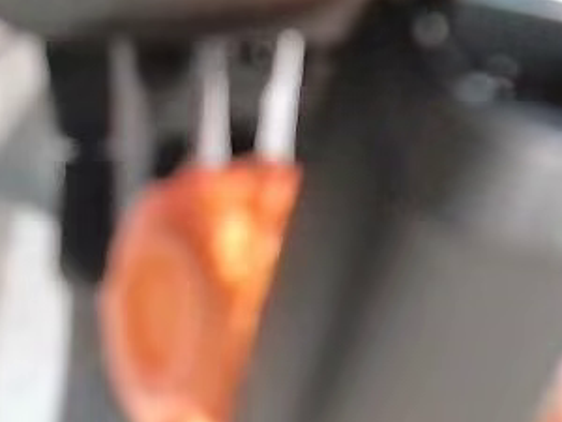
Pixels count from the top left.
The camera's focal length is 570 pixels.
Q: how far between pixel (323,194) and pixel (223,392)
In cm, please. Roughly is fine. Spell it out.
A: eight centimetres
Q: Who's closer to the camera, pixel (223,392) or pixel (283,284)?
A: pixel (283,284)
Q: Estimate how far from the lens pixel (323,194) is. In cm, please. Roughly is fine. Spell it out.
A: six centimetres
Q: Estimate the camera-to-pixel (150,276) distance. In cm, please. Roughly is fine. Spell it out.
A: fourteen centimetres
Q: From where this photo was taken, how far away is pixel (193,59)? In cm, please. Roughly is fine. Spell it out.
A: thirteen centimetres
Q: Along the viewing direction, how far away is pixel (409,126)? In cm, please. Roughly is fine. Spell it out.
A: five centimetres
